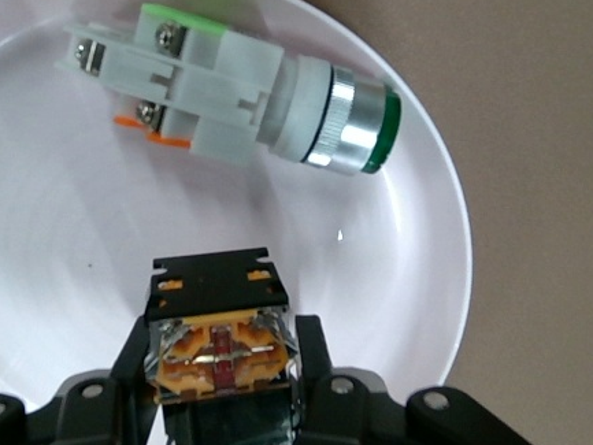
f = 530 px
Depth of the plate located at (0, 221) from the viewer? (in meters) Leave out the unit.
0.162

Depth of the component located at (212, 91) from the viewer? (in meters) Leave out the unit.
0.119

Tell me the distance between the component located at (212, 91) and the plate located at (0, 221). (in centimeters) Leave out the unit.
8.8

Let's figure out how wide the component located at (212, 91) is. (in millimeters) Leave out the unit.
29

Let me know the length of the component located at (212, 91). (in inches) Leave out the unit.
3.1

